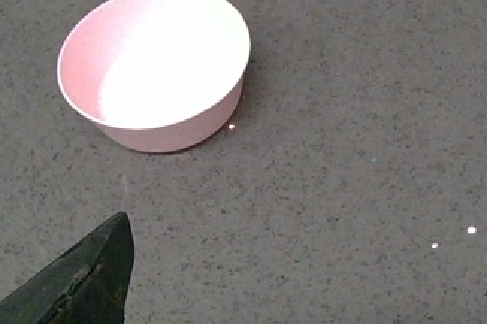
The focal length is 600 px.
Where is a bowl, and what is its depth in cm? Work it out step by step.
Pixel: (154, 67)
Edge pixels: (63, 43), (241, 88)
Size in pixels = √((241 − 63)² + (88 − 43)²) = 184 px
True size ≈ 11.9 cm
Depth = focal length × true size ÷ size in pixels = 600 × 11.9 ÷ 184 = 38.8 cm
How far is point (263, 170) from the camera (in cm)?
37.3
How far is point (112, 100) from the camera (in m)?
0.402
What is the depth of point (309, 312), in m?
0.316
